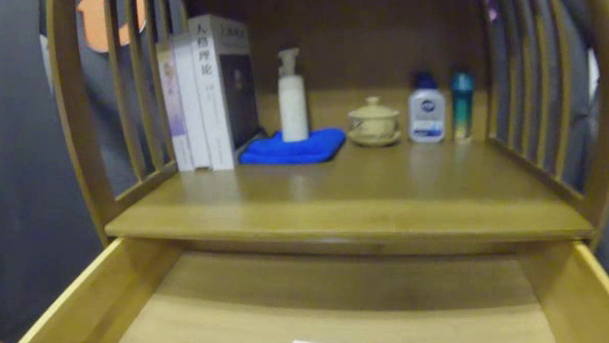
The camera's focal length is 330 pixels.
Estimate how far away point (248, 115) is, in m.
0.527
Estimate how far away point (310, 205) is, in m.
0.332
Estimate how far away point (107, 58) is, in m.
0.831
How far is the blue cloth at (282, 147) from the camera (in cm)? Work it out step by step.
Real size ≈ 15.0 cm
Opposite edges: (243, 151), (341, 143)
Size in the image = √((341 − 243)² + (151 − 143)²) = 98 px
Distance from the camera = focal length × real size ÷ size in the image = 330 × 15.0 ÷ 98 = 50.5 cm
